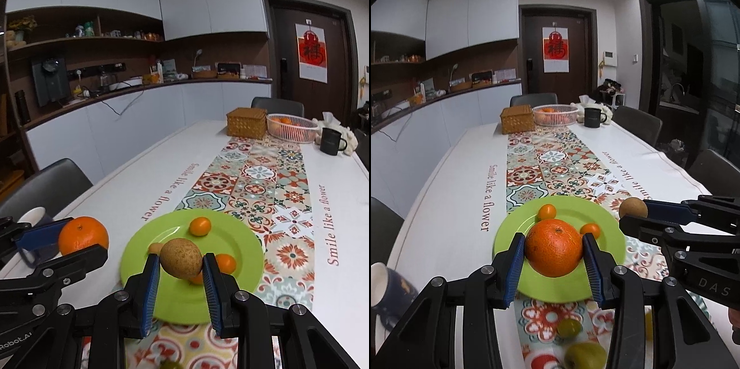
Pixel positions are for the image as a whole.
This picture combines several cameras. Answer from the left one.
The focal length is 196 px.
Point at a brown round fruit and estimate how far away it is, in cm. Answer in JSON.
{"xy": [182, 257], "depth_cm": 10.7}
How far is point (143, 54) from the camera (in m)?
1.640
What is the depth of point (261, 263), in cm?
25.3
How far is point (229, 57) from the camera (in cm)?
153.4
